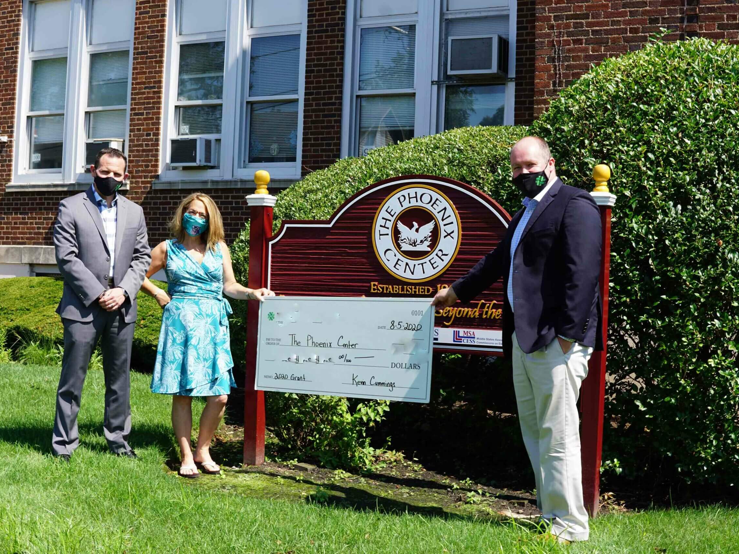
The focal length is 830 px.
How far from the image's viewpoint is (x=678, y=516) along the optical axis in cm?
442

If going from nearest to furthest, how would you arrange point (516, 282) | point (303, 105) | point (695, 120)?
point (516, 282), point (695, 120), point (303, 105)

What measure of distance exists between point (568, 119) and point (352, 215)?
4.79 ft

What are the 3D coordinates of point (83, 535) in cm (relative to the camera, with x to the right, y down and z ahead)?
(-127, 115, 369)

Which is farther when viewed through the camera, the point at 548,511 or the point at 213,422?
the point at 213,422

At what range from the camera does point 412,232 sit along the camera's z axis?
16.9 ft

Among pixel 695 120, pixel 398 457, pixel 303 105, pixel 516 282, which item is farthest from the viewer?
pixel 303 105

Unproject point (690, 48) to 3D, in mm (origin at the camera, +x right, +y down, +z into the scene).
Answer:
(1995, -1421, 5182)

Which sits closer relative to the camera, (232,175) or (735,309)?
(735,309)

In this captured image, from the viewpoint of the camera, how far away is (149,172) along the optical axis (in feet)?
37.2

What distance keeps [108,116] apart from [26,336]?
3857 millimetres

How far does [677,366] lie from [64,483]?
3.46 m

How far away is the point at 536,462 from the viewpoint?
4117mm

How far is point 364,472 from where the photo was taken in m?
5.47

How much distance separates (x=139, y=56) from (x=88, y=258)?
23.2 ft

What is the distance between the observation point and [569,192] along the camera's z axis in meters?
3.97

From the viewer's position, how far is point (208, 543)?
3.74 metres

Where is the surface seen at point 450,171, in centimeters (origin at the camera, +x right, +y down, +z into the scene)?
(60, -78, 622)

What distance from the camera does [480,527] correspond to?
409 centimetres

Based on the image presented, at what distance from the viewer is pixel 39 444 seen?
5395 millimetres

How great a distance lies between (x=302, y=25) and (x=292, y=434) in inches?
252

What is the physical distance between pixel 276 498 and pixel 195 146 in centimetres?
715

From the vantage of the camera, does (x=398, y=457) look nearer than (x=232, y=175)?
Yes
